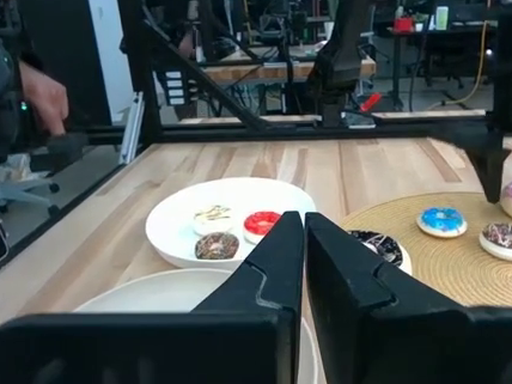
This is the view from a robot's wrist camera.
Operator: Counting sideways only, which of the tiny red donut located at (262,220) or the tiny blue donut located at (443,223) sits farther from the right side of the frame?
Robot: The tiny red donut
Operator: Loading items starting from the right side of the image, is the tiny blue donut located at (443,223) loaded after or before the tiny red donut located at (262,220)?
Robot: Before
